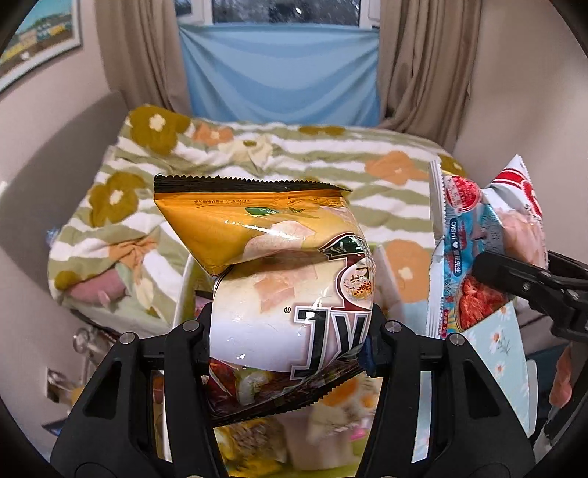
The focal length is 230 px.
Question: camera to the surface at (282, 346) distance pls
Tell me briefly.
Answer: About 67 millimeters from the camera.

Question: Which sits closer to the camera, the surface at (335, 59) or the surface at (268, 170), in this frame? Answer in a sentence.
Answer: It looks like the surface at (268, 170) is nearer.

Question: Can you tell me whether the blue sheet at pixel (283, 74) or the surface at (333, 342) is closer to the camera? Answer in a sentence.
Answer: The surface at (333, 342) is nearer the lens.

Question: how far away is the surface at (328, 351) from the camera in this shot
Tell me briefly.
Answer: 68 millimeters from the camera.

